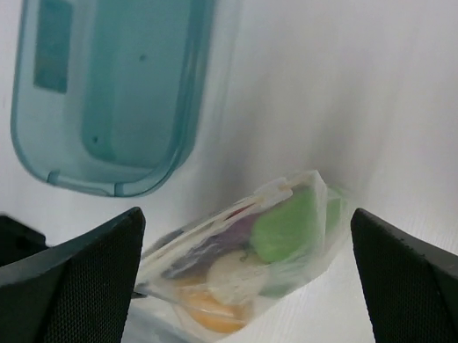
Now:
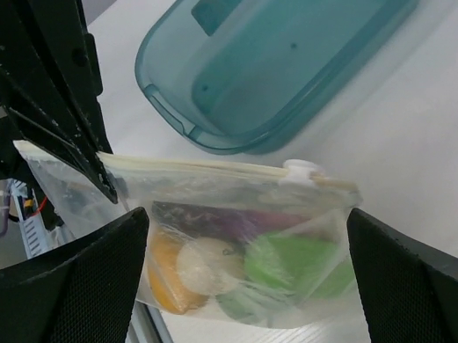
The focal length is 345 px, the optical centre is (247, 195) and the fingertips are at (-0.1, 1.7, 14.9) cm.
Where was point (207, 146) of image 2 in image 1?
[138, 193]
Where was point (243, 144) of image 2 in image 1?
[166, 171]
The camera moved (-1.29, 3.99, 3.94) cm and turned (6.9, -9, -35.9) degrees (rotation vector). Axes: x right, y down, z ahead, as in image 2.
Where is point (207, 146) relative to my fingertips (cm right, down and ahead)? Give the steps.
Match in image 1: (138, 193)
Lens distortion: small
Corrected for the turn = (138, 193) rotated by (-6.9, 9, 35.9) degrees = (201, 186)
Disparity in y = 186 - 146 = 40 px
Pixels from centre = 186 - 195 = -9 px
Depth = (focal length · move down - pixels from centre · move ahead) / disparity = (345 · 3.99 - (-9) · 3.94) / 40 = (1376.55 - (-35.46)) / 40 = 1412.01 / 40 = 35.3 cm
Right of the camera = (x - centre x) · depth / focal length = (207 - 247) · 35.3 / 345 = -4.1 cm
Down from the camera = (y - centre y) · depth / focal length = (146 - 195) · 35.3 / 345 = -5.0 cm
From the fingertips = (right, down, depth) - fingertips = (-4.1, -5.0, 35.3) - (-0.1, 1.7, 14.9) = (-4.0, -6.7, 20.4) cm
Is that point where the fingertips would close? no
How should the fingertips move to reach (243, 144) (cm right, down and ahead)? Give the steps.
Match in image 1: (166, 171)
Lens distortion: small
Corrected for the turn = (166, 171) rotated by (-6.9, 9, 35.9) degrees = (235, 185)
Disparity in y = 185 - 144 = 41 px
Pixels from centre = 185 - 195 = -10 px
Depth = (focal length · move down - pixels from centre · move ahead) / disparity = (345 · 3.99 - (-10) · 3.94) / 41 = (1376.55 - (-39.4)) / 41 = 1415.95 / 41 = 34.5 cm
Right of the camera = (x - centre x) · depth / focal length = (243 - 247) · 34.5 / 345 = -0.4 cm
Down from the camera = (y - centre y) · depth / focal length = (144 - 195) · 34.5 / 345 = -5.1 cm
From the fingertips = (right, down, depth) - fingertips = (-0.4, -5.1, 34.5) - (-0.1, 1.7, 14.9) = (-0.3, -6.8, 19.6) cm
Is that point where the fingertips would close? no
